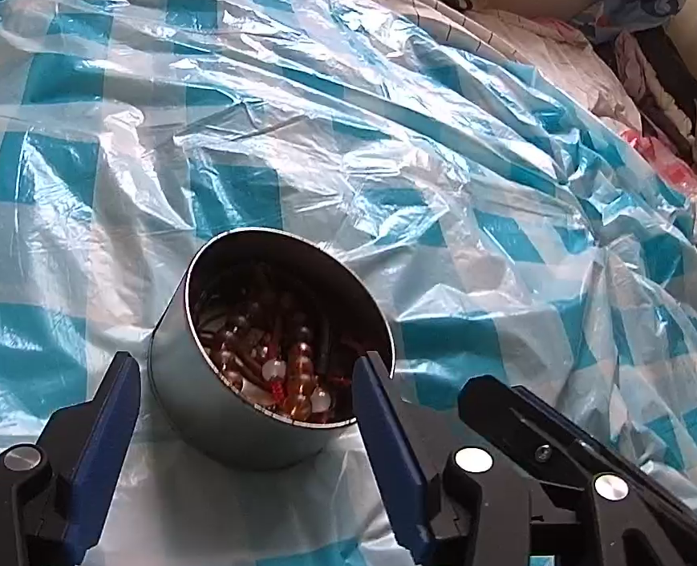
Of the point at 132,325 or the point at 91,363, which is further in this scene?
the point at 132,325

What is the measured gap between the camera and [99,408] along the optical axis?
0.094 meters

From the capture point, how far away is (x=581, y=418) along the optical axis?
299 mm

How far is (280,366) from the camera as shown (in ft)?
0.706

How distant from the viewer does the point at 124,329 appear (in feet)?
0.659

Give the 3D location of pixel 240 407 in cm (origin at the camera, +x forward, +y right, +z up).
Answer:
(16.8, -3.7, -4.4)

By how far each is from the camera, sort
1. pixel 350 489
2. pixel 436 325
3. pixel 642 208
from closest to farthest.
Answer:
1. pixel 350 489
2. pixel 436 325
3. pixel 642 208

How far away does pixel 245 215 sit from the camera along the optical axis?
0.910ft

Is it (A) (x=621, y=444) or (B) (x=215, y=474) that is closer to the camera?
(B) (x=215, y=474)

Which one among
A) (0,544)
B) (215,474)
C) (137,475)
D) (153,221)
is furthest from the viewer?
(153,221)

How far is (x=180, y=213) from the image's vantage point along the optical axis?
0.252 m

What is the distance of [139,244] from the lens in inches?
9.01

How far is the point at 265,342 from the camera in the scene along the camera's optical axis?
8.83 inches

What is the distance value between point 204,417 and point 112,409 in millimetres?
85

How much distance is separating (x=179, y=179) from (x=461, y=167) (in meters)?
0.266

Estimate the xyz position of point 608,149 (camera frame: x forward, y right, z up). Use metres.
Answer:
(0.643, 0.395, 0.182)

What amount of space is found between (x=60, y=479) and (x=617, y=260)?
0.498m

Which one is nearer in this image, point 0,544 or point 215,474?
point 0,544

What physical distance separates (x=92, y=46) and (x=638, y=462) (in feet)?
1.701

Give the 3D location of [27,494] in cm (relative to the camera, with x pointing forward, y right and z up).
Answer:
(6.5, -5.1, -3.8)

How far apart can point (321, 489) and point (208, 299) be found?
0.331 feet

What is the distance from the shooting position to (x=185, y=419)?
186 mm

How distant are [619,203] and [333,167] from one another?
0.438 meters
